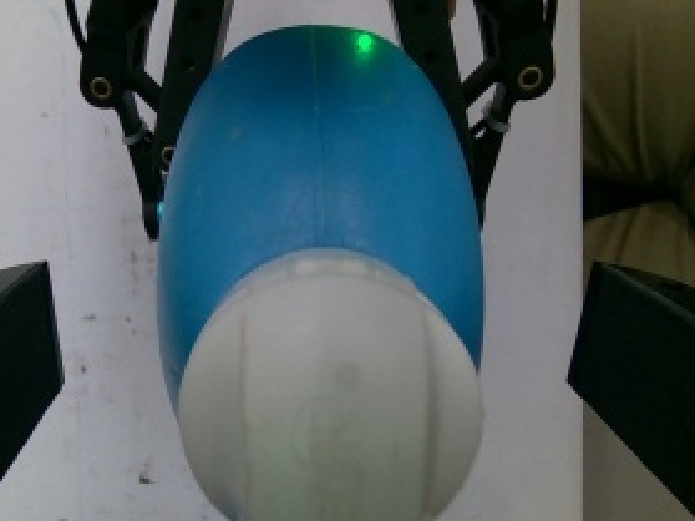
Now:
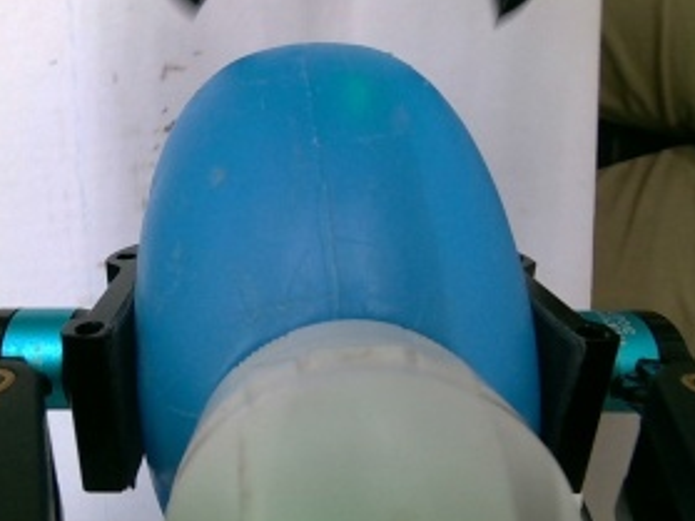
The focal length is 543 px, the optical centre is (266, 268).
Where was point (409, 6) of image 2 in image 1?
hidden
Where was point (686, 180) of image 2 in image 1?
[665, 234]
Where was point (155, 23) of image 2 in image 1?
hidden
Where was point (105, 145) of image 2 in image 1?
[95, 197]
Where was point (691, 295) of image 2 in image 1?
hidden
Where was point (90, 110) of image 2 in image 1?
[81, 163]
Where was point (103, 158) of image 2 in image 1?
[92, 210]
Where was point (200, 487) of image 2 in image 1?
on the gripper
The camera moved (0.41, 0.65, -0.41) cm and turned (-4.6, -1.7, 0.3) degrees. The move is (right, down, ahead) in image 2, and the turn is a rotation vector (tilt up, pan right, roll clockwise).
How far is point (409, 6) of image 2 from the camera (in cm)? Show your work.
Same point in image 1: hidden, so can't triangulate
Depth ≈ 30.2 cm
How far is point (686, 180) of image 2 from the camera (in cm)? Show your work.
Same point in image 1: (665, 234)
Lens distortion: small
With the camera's turn undone = (665, 234) rotated by (4.6, 1.7, -0.3) degrees = (694, 186)
Disparity in x = 694 − 686 = 8 px, too small to triangulate
Depth ≈ 43.0 cm
